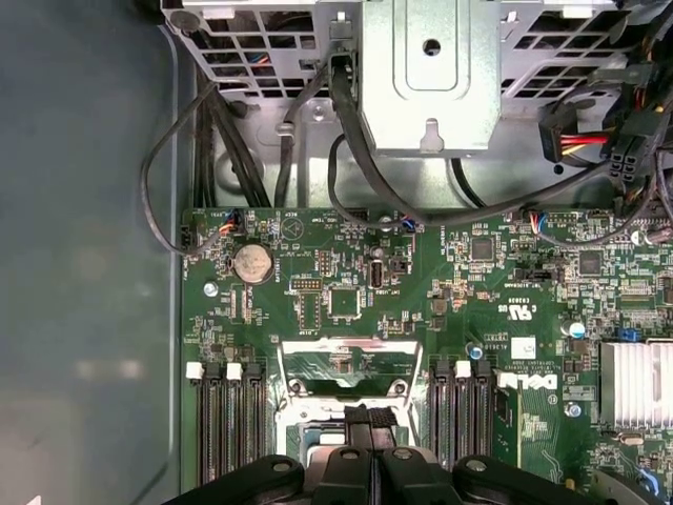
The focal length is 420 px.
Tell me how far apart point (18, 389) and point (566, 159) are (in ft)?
0.784

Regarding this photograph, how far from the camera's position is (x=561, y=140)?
0.187 metres

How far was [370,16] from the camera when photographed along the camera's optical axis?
0.474ft

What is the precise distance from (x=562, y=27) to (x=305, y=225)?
143 mm

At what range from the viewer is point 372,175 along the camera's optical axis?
16.2cm

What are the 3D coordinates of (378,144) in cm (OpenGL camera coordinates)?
(1.4, 3.9, -14.3)

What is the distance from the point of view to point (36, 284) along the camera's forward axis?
0.123m

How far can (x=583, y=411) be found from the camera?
0.221 m

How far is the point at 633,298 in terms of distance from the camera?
221 millimetres

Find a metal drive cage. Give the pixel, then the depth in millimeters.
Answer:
[431, 74], 143 millimeters

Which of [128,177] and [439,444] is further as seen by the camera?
[439,444]

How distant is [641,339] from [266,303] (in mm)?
203

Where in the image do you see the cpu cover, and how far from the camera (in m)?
(347, 345), 0.223 m

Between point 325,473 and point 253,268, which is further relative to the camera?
point 253,268

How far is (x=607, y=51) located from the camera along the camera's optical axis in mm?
178

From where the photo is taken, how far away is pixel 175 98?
0.218 metres

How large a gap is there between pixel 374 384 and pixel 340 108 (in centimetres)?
14.2

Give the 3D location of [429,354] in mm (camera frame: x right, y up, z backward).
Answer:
(50, -51, -223)

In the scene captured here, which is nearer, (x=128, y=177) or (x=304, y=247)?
(x=128, y=177)
